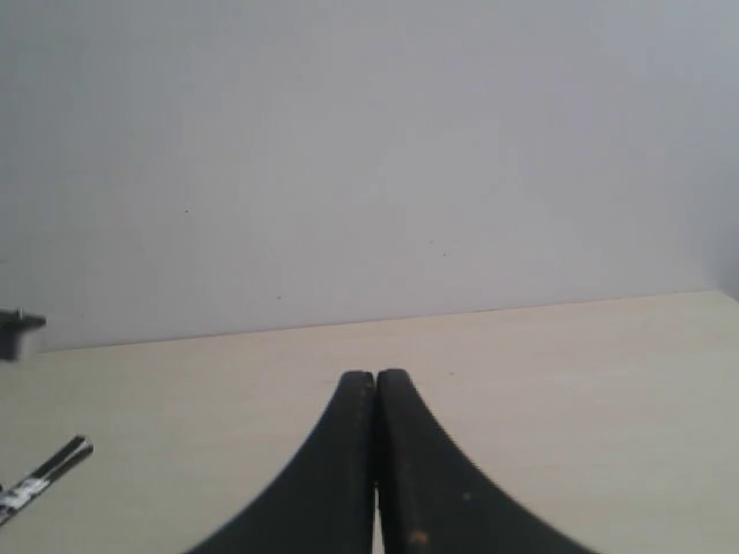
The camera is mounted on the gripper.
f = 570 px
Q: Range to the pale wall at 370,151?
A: 641 mm
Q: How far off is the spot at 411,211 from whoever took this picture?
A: 661 mm
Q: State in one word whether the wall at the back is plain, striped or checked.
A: Plain
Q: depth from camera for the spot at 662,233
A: 685 mm
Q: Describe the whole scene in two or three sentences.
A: A mostly empty, pale wooden-looking surface meets a plain light grey wall behind it. Two dark gripper fingers reach in from the bottom centre, close together. At the left edge, parts of some dark objects are visible, one of them with a white marking.
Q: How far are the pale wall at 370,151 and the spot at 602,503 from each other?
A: 412 mm
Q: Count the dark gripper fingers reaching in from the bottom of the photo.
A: There are two dark gripper fingers.
